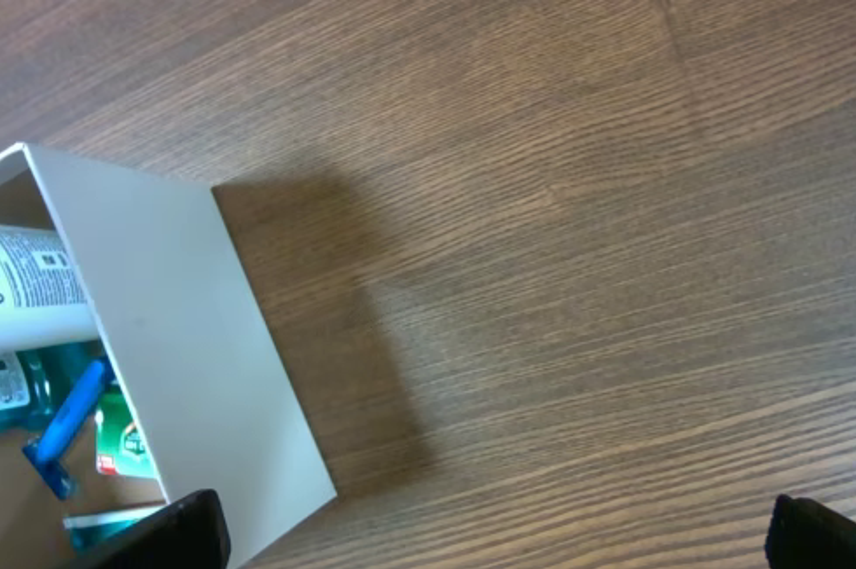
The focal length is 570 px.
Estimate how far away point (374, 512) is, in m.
0.305
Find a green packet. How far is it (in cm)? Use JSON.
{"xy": [119, 444], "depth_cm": 29.8}
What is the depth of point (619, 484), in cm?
28.0
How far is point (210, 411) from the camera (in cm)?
24.4
